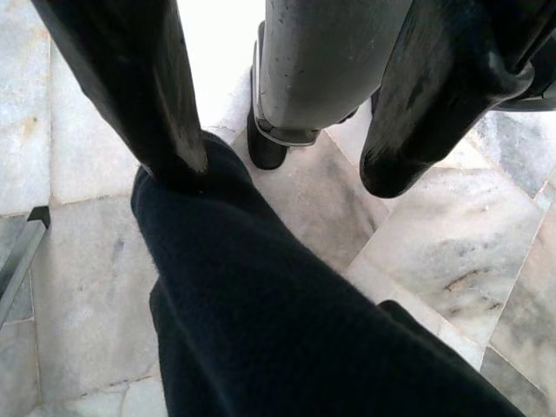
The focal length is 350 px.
Prompt: The spot at <117, 258>: less than 1000 millimeters from camera?
Options: Yes | No
Response: Yes

Prompt: The spot at <182, 208>: less than 200 millimeters from camera?
Options: Yes | No
Response: Yes

Prompt: The spot at <377, 287>: less than 400 millimeters from camera?
Options: Yes | No
Response: No

Prompt: The spot at <17, 56>: less than 310 millimeters from camera?
Options: Yes | No
Response: No

